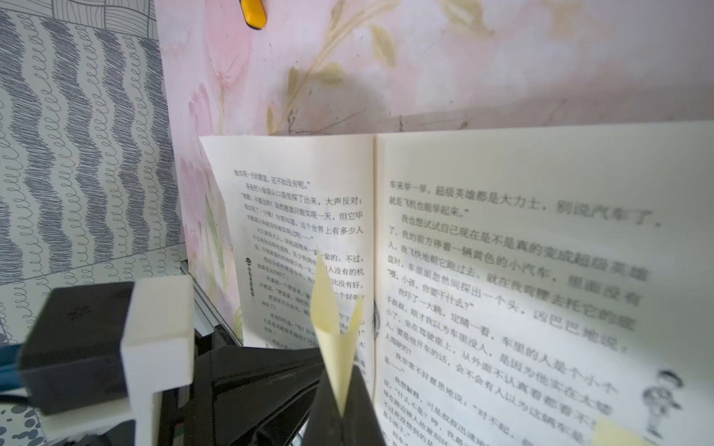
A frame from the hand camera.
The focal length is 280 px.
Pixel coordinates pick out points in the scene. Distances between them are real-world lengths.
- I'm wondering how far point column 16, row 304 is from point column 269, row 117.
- 539 millimeters
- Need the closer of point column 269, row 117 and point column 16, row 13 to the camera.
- Point column 269, row 117
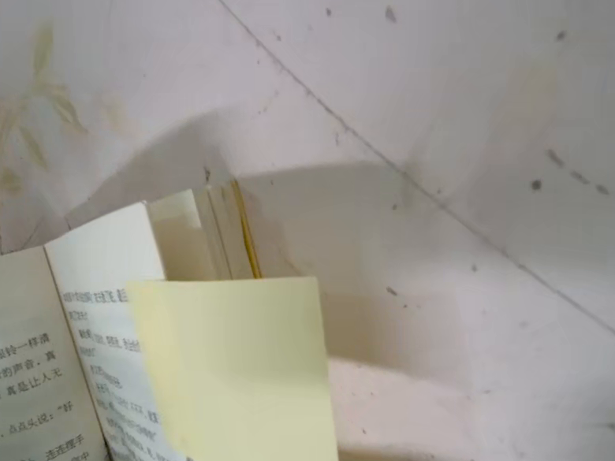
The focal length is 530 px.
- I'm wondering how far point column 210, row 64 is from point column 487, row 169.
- 86 millimeters
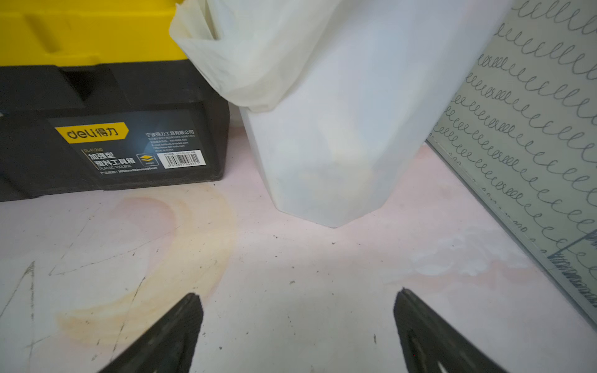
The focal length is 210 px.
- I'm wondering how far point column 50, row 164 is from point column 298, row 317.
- 259 millimeters
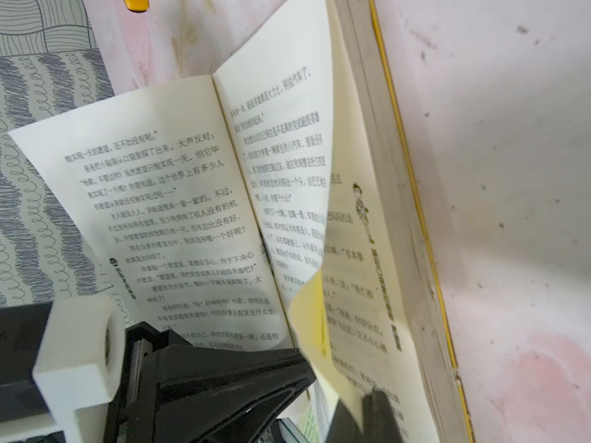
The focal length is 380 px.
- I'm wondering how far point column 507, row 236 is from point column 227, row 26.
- 185 millimeters
